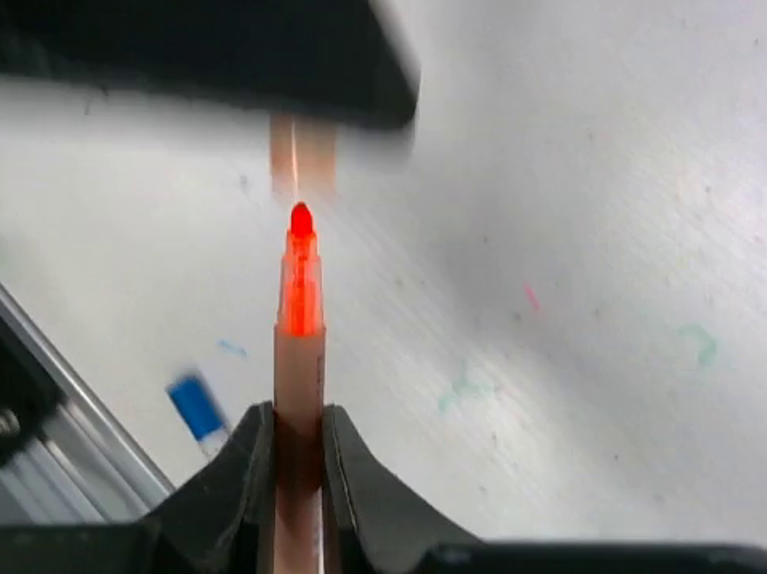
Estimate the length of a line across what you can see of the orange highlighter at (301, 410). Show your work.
True size ≈ 1.1 cm
Opposite edges: (274, 410), (322, 410)
Size in pixels = 322 − 274 = 48 px
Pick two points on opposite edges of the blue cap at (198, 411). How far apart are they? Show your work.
True size ≈ 3.0 cm
Opposite edges: (181, 380), (211, 432)
Size in pixels = √((211 − 181)² + (432 − 380)²) = 60 px
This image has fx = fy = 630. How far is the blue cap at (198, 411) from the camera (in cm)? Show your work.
Distance from the camera = focal length × true size ÷ size in pixels = 630 × 3.0 ÷ 60 = 31.5 cm
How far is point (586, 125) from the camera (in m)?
0.239
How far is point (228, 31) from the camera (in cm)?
9.0
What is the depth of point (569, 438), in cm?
25.3
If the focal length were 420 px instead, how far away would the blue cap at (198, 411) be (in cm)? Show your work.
Distance from the camera = focal length × true size ÷ size in pixels = 420 × 3.0 ÷ 60 = 21.0 cm
